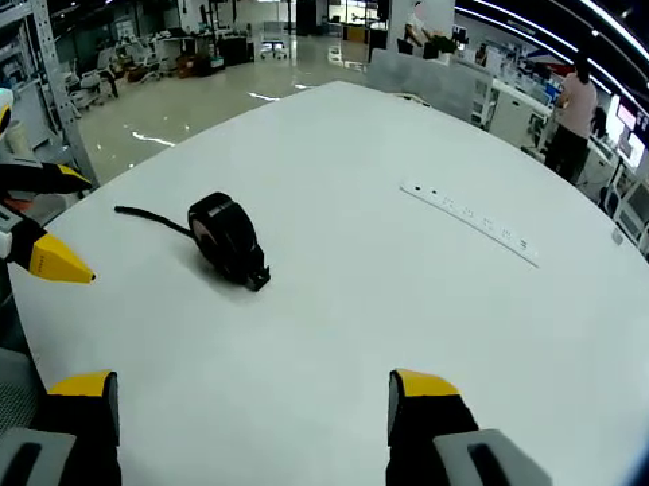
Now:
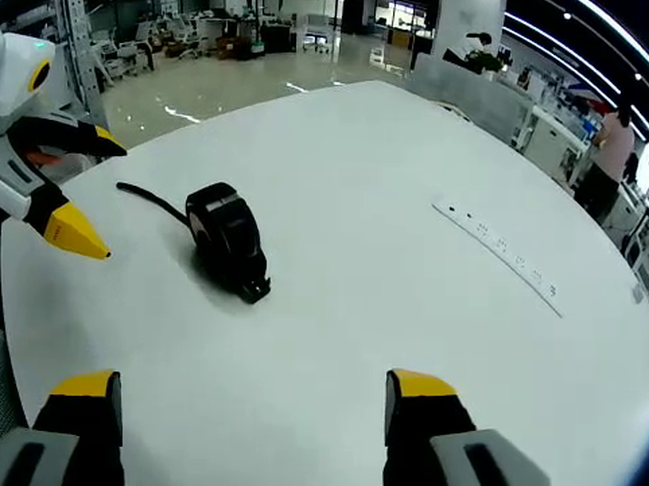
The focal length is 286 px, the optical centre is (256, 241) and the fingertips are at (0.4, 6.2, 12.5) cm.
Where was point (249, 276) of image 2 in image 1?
[252, 268]
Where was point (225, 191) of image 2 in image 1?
[222, 199]
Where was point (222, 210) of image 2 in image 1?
[222, 214]
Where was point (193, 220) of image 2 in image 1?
[197, 226]
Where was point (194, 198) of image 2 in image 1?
[196, 208]
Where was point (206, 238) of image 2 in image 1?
[211, 241]
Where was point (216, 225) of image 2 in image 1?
[219, 228]
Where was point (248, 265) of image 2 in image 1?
[249, 259]
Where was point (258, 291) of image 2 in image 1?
[260, 279]
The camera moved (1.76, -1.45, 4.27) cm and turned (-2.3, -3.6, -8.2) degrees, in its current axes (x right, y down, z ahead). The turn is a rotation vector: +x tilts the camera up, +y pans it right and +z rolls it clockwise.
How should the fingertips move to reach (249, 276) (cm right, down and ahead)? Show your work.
In image 1: (252, 268)
Lens distortion: small
Corrected for the turn = (252, 268) rotated by (2.3, 3.6, 8.2) degrees = (267, 257)
Shift in y = 257 - 276 = -19 px
Pixels from centre = 257 - 241 = 16 px
Depth = (focal length * move down - pixels from centre * move ahead) / shift = (286 * (-1.45) - 16 * 4.27) / (-19) = (-414.7 - 68.32) / (-19) = -483.02 / (-19) = 25.4 cm
Right of the camera = (x - centre x) * depth / focal length = (249 - 256) * 25.4 / 286 = -0.6 cm
Down from the camera = (y - centre y) * depth / focal length = (276 - 241) * 25.4 / 286 = 3.1 cm
Offset = (right, down, depth) - fingertips = (-0.6, 3.1, 25.4) - (0.4, 6.2, 12.5) = (-1.0, -3.1, 12.9) cm
Between the fingers? no
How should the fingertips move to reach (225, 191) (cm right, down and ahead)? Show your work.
In image 1: (222, 199)
Lens distortion: small
Corrected for the turn = (222, 199) rotated by (2.3, 3.6, 8.2) degrees = (247, 184)
Shift in x = 247 - 225 = 22 px
Pixels from centre = 247 - 256 = -9 px
Depth = (focal length * move right - pixels from centre * move ahead) / shift = (286 * 1.76 - (-9) * 4.27) / 22 = (503.36 - (-38.43)) / 22 = 541.79 / 22 = 24.6 cm
Right of the camera = (x - centre x) * depth / focal length = (225 - 256) * 24.6 / 286 = -2.7 cm
Down from the camera = (y - centre y) * depth / focal length = (191 - 241) * 24.6 / 286 = -4.3 cm
Offset = (right, down, depth) - fingertips = (-2.7, -4.3, 24.6) - (0.4, 6.2, 12.5) = (-3.1, -10.5, 12.1) cm
Between the fingers? no
